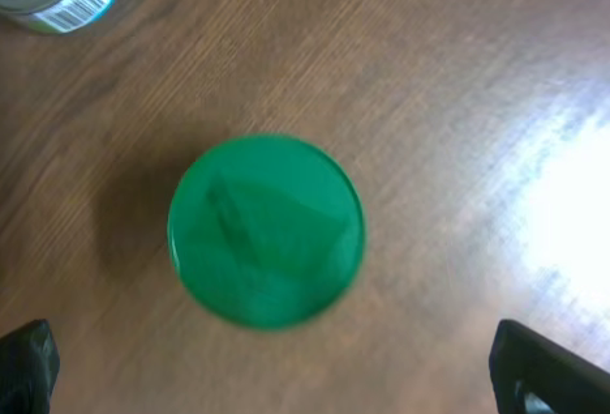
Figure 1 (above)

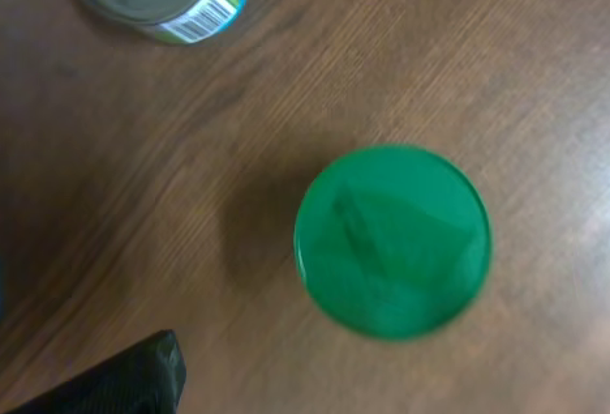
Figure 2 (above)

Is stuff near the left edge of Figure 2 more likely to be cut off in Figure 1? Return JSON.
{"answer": "yes"}
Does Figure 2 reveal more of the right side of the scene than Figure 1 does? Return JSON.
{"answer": "no"}
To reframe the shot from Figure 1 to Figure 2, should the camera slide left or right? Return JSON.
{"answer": "left"}
